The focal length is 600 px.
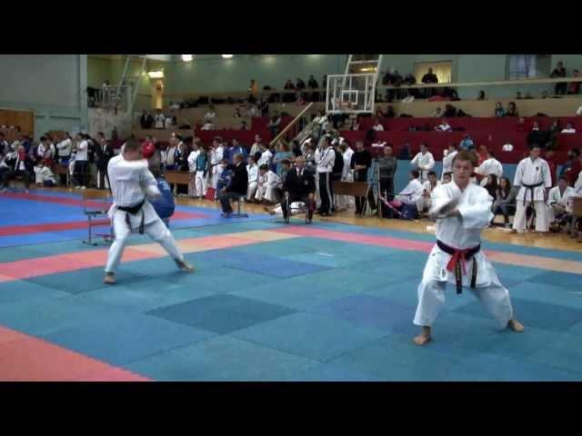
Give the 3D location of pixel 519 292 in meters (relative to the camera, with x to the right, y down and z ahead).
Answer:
(2.53, 0.82, 6.63)

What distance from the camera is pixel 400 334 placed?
499 cm

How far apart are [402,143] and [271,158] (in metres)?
3.84

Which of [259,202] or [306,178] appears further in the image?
[259,202]

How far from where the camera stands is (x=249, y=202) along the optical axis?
52.2 ft

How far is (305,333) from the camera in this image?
4.94 metres

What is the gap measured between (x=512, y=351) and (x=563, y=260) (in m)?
4.61

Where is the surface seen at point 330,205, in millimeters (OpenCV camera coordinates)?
(927, -288, 14039)

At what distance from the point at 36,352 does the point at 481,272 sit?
135 inches

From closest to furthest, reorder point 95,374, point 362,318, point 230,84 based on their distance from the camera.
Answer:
1. point 95,374
2. point 362,318
3. point 230,84

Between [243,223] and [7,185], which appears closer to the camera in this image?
[243,223]

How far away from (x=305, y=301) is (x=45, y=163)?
15442 mm

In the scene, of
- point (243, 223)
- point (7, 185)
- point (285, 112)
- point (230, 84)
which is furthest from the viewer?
point (230, 84)

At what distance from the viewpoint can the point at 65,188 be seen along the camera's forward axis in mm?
18297

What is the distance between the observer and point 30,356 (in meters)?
4.27

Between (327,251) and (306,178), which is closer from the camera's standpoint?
(327,251)

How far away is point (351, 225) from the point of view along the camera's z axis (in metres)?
11.9

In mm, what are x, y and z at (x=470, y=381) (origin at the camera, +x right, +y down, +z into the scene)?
(1191, 1082, 3973)

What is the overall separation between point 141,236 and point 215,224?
1.97m

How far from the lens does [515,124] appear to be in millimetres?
16141

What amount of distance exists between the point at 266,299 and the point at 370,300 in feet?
3.46

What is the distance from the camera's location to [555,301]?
20.5 ft

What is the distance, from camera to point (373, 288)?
660 cm
